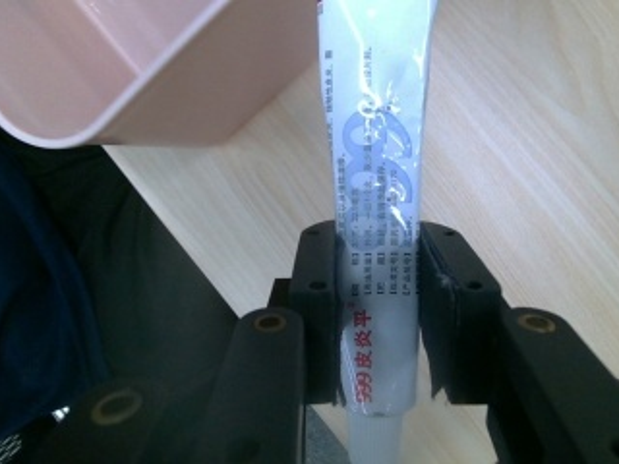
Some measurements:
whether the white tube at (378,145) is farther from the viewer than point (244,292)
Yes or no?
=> No
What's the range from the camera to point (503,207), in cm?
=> 24.1
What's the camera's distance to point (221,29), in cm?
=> 13.7
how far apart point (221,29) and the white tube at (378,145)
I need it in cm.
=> 8.0
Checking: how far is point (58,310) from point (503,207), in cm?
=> 33.4
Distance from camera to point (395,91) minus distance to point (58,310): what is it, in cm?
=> -25.6
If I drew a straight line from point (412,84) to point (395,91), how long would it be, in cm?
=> 0.4
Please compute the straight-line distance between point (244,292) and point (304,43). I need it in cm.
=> 15.6
